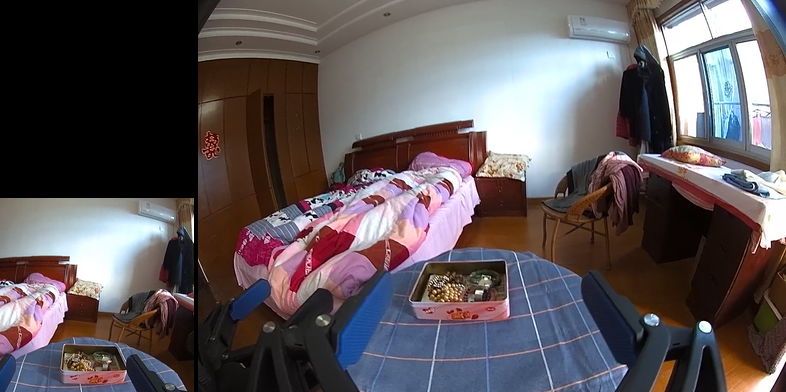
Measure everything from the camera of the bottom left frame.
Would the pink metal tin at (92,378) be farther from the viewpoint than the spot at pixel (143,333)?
no

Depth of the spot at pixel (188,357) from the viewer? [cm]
149.0 centimetres

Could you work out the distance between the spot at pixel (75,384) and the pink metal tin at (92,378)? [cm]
5.4 centimetres

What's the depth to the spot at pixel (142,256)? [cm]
268.0 centimetres

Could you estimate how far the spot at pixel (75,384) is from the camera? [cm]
35.6 centimetres

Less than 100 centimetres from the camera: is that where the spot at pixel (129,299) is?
no

